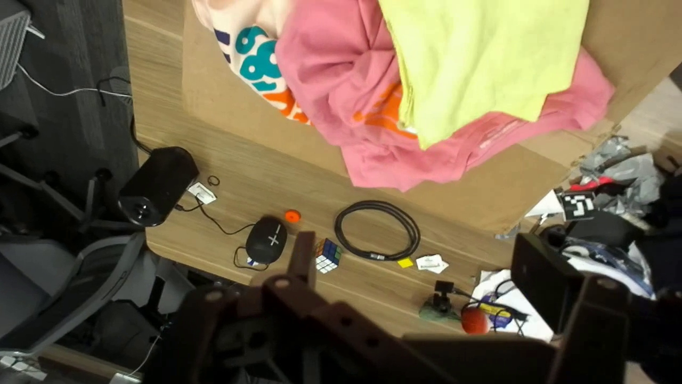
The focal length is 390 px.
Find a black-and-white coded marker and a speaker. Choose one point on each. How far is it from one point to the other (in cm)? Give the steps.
Black-and-white coded marker: pixel (578, 206), depth ≈ 78.7 cm
Speaker: pixel (264, 242), depth ≈ 96.6 cm
Difference in the image plane ≈ 67.4 cm
Depth difference = 96.6 - 78.7 = 17.9 cm
Straight-line distance = √(difference in the image plane² + depth difference²) = √(67.4² + 17.9²) = 69.7 cm
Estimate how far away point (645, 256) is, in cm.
75.8
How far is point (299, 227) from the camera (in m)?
1.036
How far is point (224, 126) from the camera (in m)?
0.505
